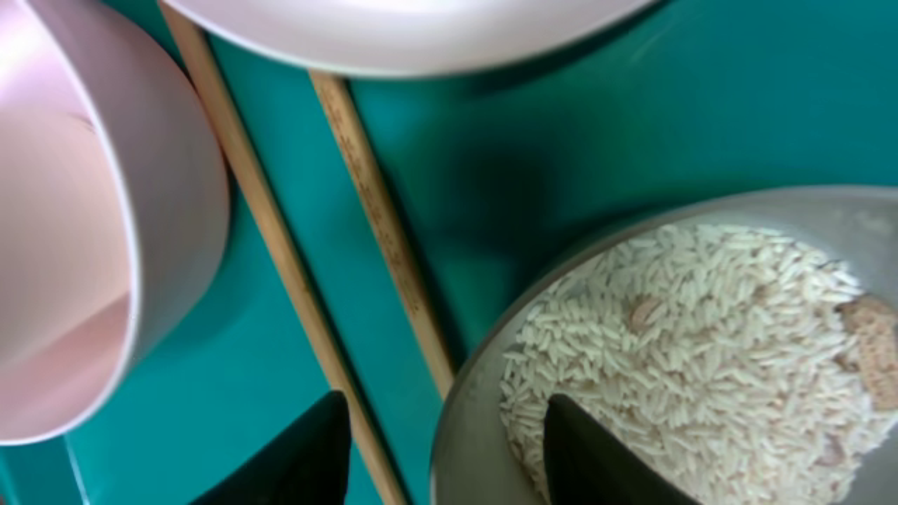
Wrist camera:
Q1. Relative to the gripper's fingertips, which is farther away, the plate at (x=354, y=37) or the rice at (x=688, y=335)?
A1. plate

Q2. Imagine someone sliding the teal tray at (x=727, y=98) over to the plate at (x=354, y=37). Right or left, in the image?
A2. left

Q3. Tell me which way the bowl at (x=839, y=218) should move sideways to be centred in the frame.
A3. left

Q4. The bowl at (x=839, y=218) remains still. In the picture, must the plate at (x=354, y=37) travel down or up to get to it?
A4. down

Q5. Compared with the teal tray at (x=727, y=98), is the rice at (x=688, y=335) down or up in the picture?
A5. down

